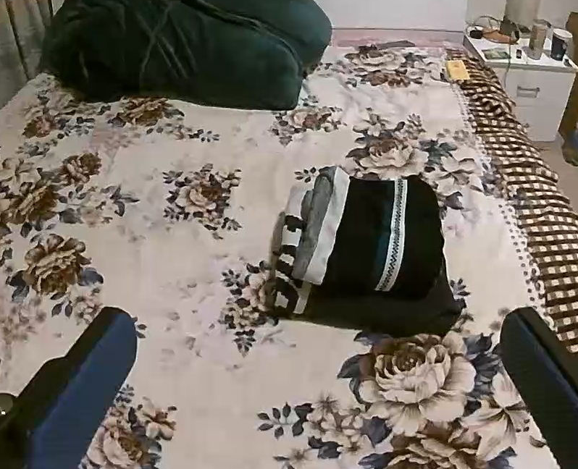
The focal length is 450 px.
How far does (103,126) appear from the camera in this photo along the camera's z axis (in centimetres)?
111.6

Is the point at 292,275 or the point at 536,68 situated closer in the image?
the point at 292,275

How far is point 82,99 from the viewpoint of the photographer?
4.004 feet

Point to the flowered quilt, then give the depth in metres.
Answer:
(168, 239), 0.855 metres

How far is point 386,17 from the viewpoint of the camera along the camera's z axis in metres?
1.50

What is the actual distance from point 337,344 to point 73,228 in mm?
595

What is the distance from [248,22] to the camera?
114.9 centimetres

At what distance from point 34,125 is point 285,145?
0.77m

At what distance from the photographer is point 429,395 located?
2.016 ft

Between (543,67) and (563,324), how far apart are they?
3.758 ft

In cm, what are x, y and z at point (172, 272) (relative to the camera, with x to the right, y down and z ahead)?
(-21.6, 7.3, 80.2)

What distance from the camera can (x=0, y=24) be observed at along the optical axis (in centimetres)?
128.5

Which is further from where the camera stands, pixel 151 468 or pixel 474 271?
pixel 474 271

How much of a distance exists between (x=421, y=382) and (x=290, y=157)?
593 millimetres

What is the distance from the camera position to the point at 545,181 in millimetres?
893

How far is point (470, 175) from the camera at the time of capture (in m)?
0.93

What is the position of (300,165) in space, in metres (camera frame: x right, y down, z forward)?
(0.025, -0.156, 0.995)

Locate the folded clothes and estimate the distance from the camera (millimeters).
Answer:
(367, 250), 661 millimeters

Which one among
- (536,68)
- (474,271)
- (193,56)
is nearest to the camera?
(474,271)
